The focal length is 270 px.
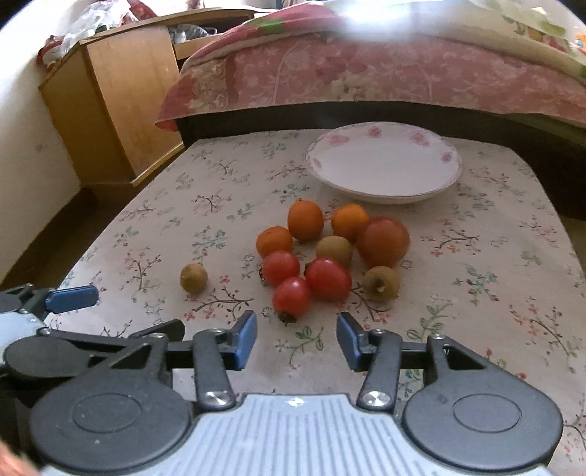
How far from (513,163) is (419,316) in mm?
304

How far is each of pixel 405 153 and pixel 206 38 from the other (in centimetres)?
102.1

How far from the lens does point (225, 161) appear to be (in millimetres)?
398

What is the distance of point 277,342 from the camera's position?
0.619ft

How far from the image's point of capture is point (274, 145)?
1.340ft

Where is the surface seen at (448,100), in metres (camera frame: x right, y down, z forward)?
(0.225, -0.227, 0.309)

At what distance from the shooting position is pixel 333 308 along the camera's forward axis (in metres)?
0.201

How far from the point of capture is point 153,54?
645mm

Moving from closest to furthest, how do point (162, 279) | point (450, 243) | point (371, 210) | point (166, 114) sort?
point (450, 243) < point (162, 279) < point (371, 210) < point (166, 114)

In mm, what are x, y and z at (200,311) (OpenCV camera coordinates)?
(-79, 47, 216)

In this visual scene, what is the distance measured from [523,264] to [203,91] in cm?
54.6

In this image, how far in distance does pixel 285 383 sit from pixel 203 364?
111mm

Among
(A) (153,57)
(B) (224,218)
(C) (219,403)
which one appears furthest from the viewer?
(A) (153,57)

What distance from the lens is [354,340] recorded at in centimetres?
9.9

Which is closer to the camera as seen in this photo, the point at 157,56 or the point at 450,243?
the point at 450,243

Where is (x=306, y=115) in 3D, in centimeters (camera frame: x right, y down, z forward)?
(1.8, -22.8, 40.8)

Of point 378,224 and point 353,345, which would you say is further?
point 378,224

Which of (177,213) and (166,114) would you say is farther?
(166,114)

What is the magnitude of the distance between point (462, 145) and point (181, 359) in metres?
0.431

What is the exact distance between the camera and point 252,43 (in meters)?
0.354

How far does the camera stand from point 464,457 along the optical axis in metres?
0.033

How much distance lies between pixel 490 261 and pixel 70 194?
1.363m

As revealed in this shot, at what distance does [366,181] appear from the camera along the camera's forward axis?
29.5 centimetres
